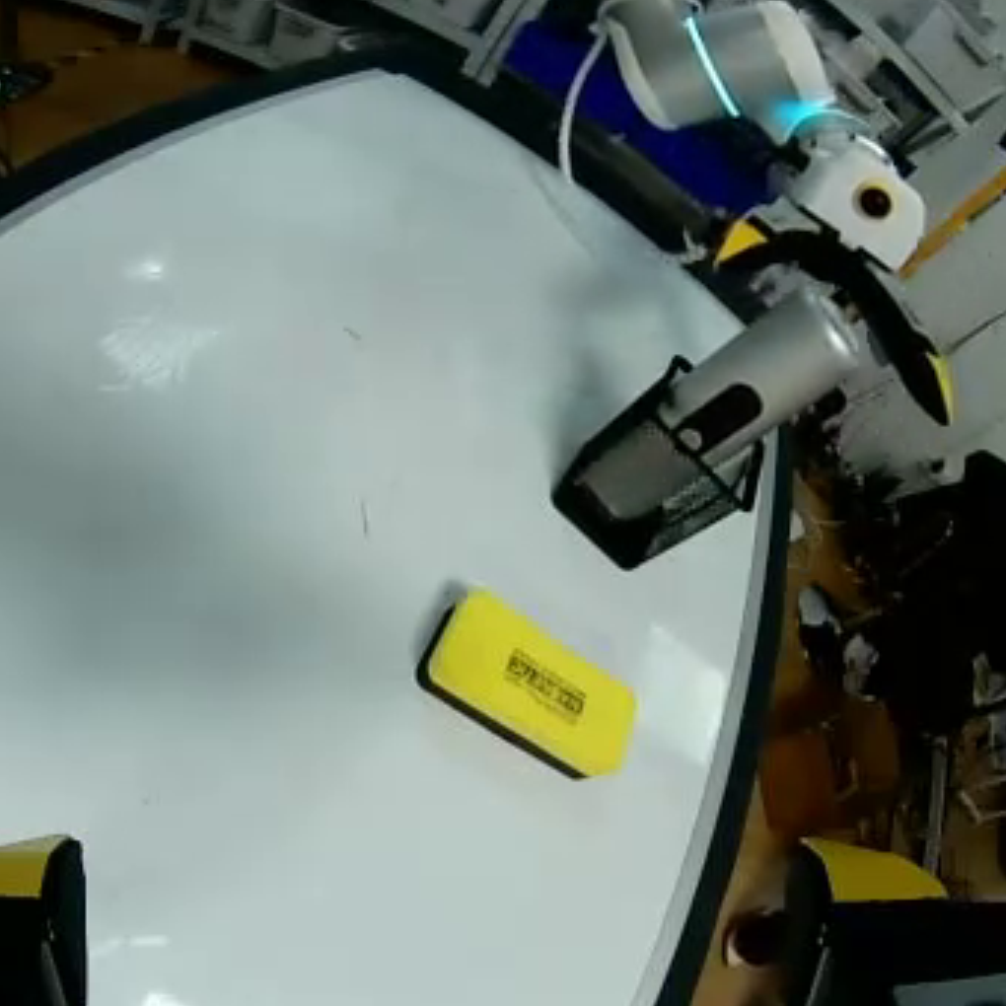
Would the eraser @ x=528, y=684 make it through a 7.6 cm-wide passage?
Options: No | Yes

Yes

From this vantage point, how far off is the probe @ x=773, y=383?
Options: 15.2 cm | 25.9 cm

25.9 cm

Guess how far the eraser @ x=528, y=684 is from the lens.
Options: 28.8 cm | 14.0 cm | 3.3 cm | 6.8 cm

28.8 cm

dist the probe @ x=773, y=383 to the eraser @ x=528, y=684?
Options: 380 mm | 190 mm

190 mm

